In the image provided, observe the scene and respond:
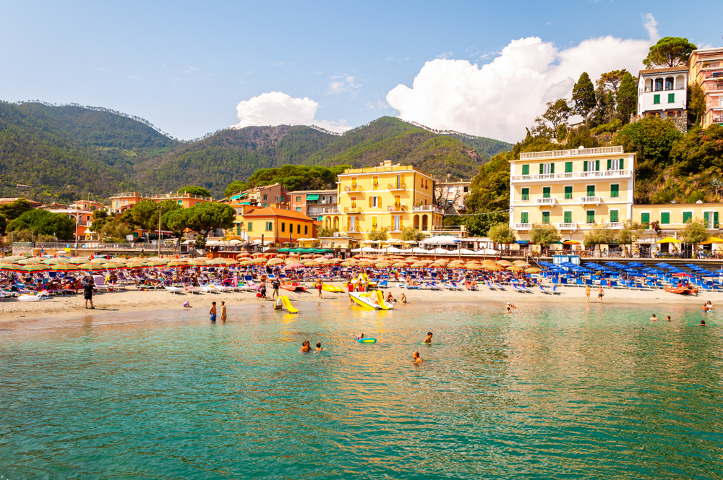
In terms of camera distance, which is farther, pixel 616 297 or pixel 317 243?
pixel 317 243

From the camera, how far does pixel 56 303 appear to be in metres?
24.3

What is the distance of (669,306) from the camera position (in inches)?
1128

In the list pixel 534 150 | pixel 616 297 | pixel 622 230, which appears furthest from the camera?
pixel 534 150

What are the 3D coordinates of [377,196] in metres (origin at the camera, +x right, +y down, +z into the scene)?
(2.26, -6.07, 59.72)

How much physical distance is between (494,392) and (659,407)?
4.23 meters

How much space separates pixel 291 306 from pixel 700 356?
1908 centimetres

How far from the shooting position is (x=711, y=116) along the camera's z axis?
172 feet

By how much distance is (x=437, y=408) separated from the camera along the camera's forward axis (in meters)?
11.2

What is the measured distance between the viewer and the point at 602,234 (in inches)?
1625

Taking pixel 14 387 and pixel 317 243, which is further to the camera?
pixel 317 243

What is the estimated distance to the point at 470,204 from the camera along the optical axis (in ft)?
186

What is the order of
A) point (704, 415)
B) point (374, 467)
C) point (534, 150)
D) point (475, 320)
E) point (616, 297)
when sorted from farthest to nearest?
1. point (534, 150)
2. point (616, 297)
3. point (475, 320)
4. point (704, 415)
5. point (374, 467)

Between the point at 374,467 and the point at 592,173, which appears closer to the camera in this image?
the point at 374,467

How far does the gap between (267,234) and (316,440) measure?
169ft

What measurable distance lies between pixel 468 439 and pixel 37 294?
87.0 feet

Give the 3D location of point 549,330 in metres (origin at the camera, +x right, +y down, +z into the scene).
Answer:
(9.05, 4.38, 20.77)

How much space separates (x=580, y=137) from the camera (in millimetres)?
54656

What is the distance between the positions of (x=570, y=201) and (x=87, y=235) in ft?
243

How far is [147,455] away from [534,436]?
8.35 metres

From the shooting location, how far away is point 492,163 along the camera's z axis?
61.0 metres

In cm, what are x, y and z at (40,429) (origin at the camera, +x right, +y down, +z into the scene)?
(-713, 421, 955)

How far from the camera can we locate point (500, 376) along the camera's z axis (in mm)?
13773
